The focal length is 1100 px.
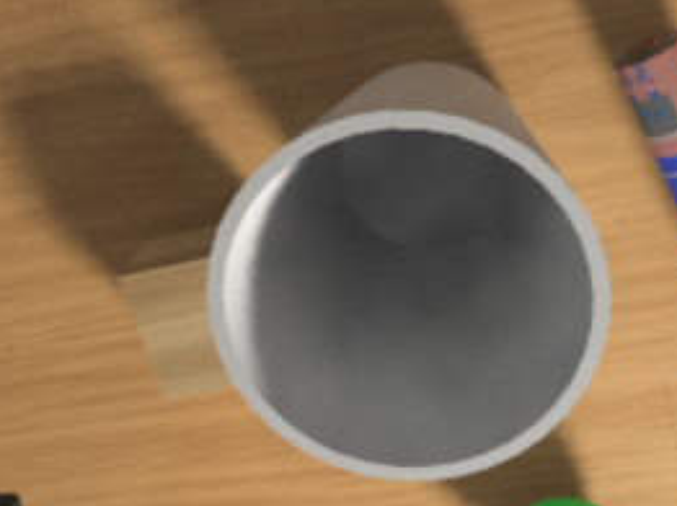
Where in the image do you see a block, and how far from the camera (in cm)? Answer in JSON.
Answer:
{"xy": [177, 311], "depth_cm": 27.6}

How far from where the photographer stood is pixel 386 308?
257 mm

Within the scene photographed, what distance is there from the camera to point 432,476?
207 mm

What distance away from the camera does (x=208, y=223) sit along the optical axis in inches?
11.57

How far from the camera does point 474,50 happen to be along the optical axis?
10.62 inches

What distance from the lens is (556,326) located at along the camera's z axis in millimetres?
214

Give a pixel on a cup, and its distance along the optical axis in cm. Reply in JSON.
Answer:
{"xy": [409, 282], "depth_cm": 26.9}

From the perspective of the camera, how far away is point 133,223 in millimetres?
296
